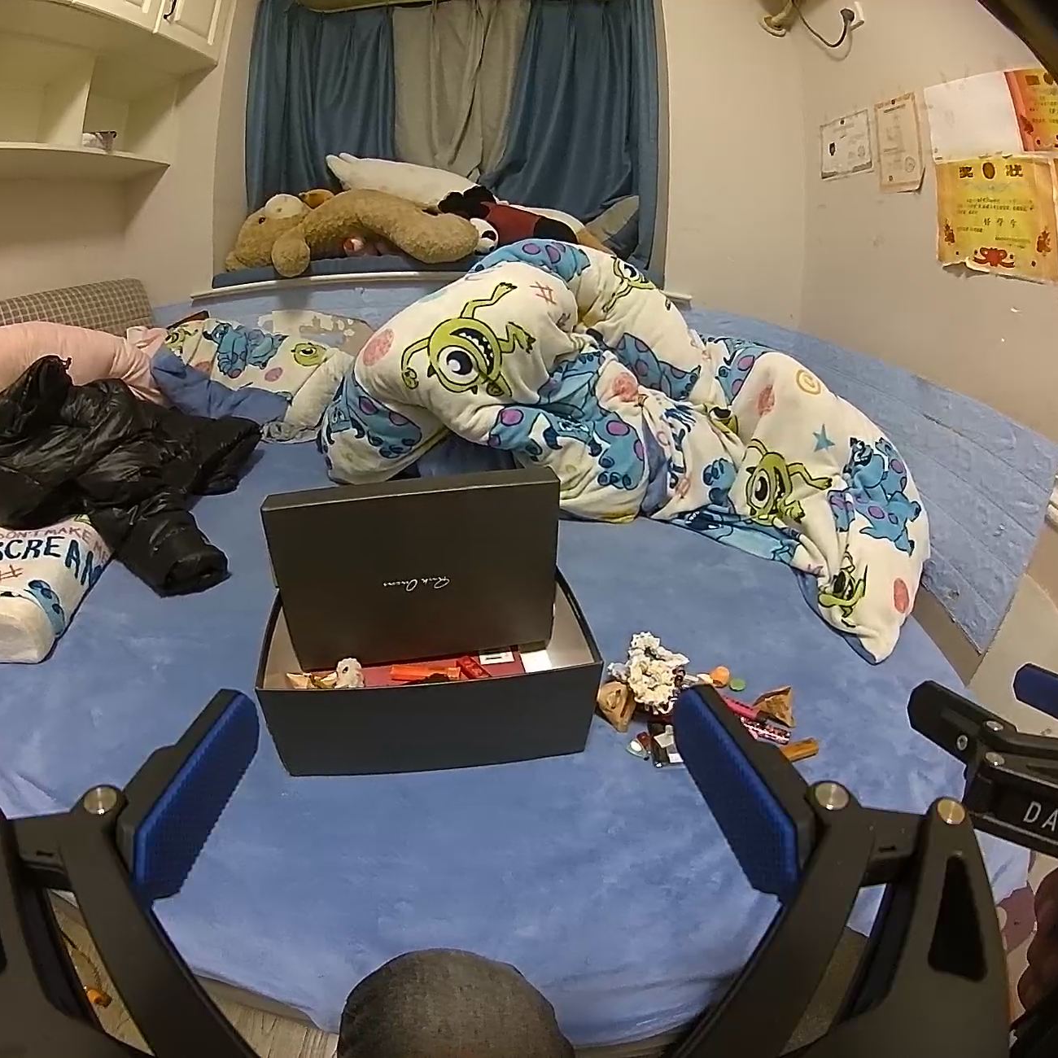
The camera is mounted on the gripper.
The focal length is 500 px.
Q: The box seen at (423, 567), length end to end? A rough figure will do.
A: ~31 cm
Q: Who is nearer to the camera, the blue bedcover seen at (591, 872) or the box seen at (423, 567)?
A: The blue bedcover
